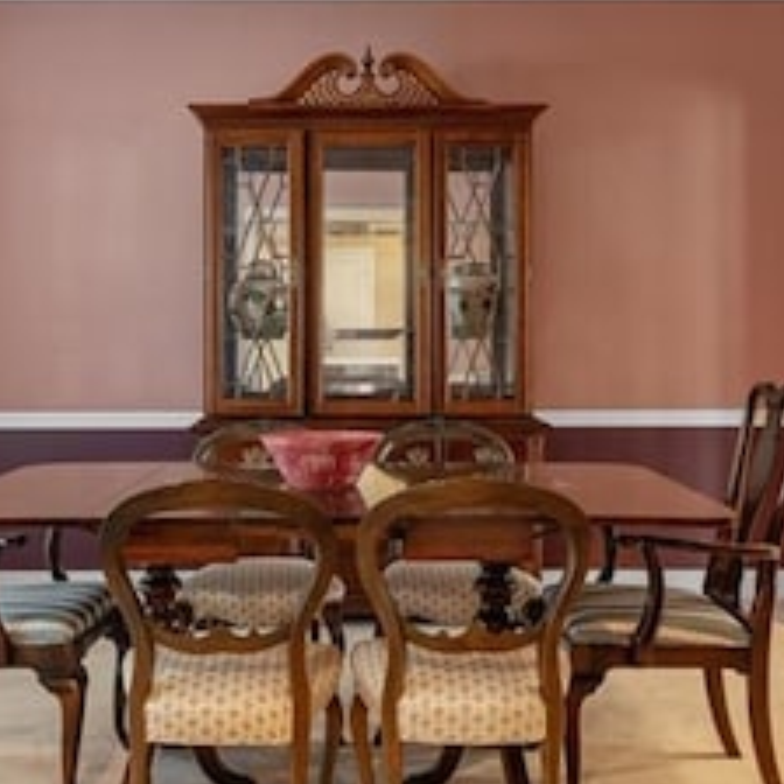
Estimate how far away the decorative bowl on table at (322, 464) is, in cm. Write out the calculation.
Edge pixels: (261, 440), (379, 444)
Physical span ≈ 27.1 cm
Span in the image = √((379 − 261)² + (444 − 440)²) = 118 px
Focal length ≈ 1200 px
Depth = focal length × physical span / span in the image = 1200 × 27.1 / 118 = 275.6 cm
